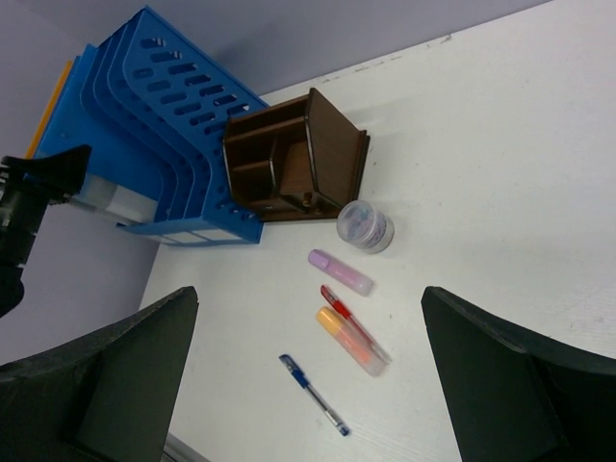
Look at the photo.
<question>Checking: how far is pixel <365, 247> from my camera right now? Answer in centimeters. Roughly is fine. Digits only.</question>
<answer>50</answer>
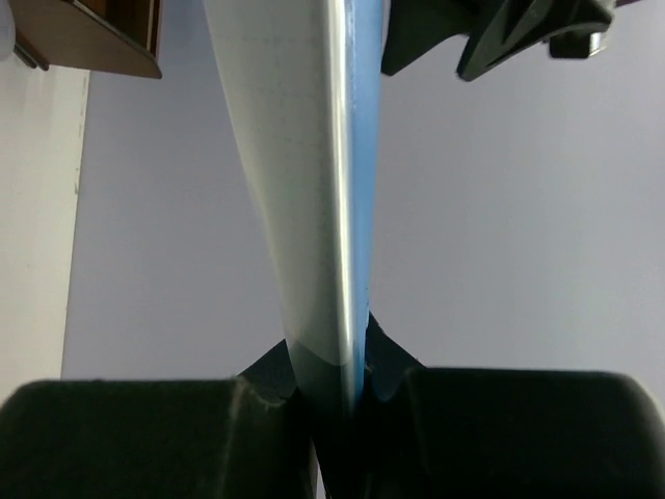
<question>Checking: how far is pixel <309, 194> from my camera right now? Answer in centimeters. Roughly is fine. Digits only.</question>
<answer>6</answer>
